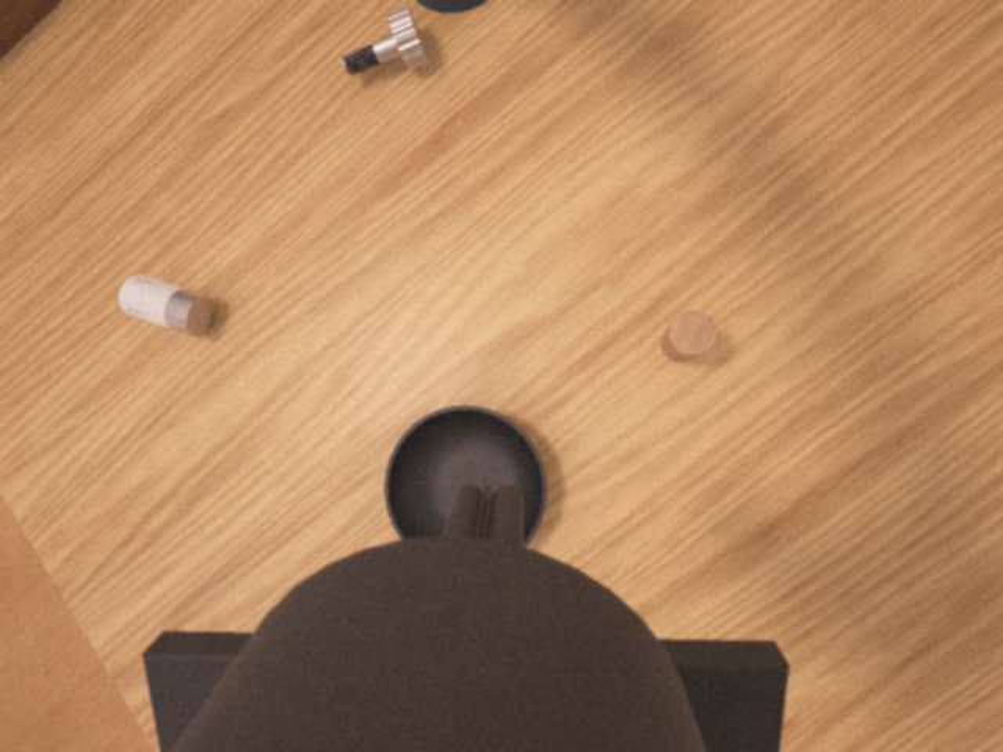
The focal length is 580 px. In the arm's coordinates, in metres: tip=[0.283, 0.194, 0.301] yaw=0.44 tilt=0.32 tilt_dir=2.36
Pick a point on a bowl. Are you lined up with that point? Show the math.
Bowl: at (458, 461)
Spot straight below the gripper: (558, 450)
Gap right in the image ≈ -0.071 m
Gap up in the image ≈ -0.007 m
Image right, in the arm's axes = (cos(yaw), sin(yaw)) = (cos(0.44), sin(0.44)) = (0.905, 0.426)
Image up, in the arm's axes = (-sin(yaw), cos(yaw)) = (-0.426, 0.905)
Move = gap right × image right + gap up × image up = -0.071 × (0.905, 0.426) + (-0.007) × (-0.426, 0.905) = (-0.061, -0.037) m
Target = tip + move = (0.283, 0.194) + (-0.061, -0.037) = (0.222, 0.157) m
Length of the move = √((-0.061)² + (-0.037)²) = 0.071 m
Lined up (within 0.02 m)? 0.071 ≥ 0.02, so no
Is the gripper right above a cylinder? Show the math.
Cylinder: at (688, 336)
Spot straight below the gripper: (558, 450)
Gap right in the image ≈ 0.082 m
Gap up in the image ≈ 0.073 m
Image right, in the arm's axes = (cos(yaw), sin(yaw)) = (cos(0.44), sin(0.44)) = (0.905, 0.426)
Image up, in the arm's axes = (-sin(yaw), cos(yaw)) = (-0.426, 0.905)
Move = gap right × image right + gap up × image up = 0.082 × (0.905, 0.426) + 0.073 × (-0.426, 0.905) = (0.043, 0.101) m
Target = tip + move = (0.283, 0.194) + (0.043, 0.101) = (0.326, 0.295) m
Length of the move = √(0.043² + 0.101²) = 0.110 m
Lined up (within 0.02 m)? 0.110 ≥ 0.02, so no
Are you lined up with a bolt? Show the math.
Bolt: at (391, 46)
Spot straight below the gripper: (558, 450)
Gap right in the image ≈ -0.117 m
Gap up in the image ≈ 0.294 m
Image right, in the arm's axes = (cos(yaw), sin(yaw)) = (cos(0.44), sin(0.44)) = (0.905, 0.426)
Image up, in the arm's axes = (-sin(yaw), cos(yaw)) = (-0.426, 0.905)
Move = gap right × image right + gap up × image up = -0.117 × (0.905, 0.426) + 0.294 × (-0.426, 0.905) = (-0.231, 0.216) m
Target = tip + move = (0.283, 0.194) + (-0.231, 0.216) = (0.052, 0.410) m
Length of the move = √((-0.231)² + 0.216²) = 0.316 m
Lined up (within 0.02 m)? 0.316 ≥ 0.02, so no
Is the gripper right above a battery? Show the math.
Battery: at (168, 304)
Spot straight below the gripper: (558, 450)
Gap right in the image ≈ -0.284 m
Gap up in the image ≈ 0.107 m
Image right, in the arm's axes = (cos(yaw), sin(yaw)) = (cos(0.44), sin(0.44)) = (0.905, 0.426)
Image up, in the arm's axes = (-sin(yaw), cos(yaw)) = (-0.426, 0.905)
Move = gap right × image right + gap up × image up = -0.284 × (0.905, 0.426) + 0.107 × (-0.426, 0.905) = (-0.303, -0.024) m
Target = tip + move = (0.283, 0.194) + (-0.303, -0.024) = (-0.020, 0.170) m
Length of the move = √((-0.303)² + (-0.024)²) = 0.304 m
Lined up (within 0.02 m)? 0.304 ≥ 0.02, so no
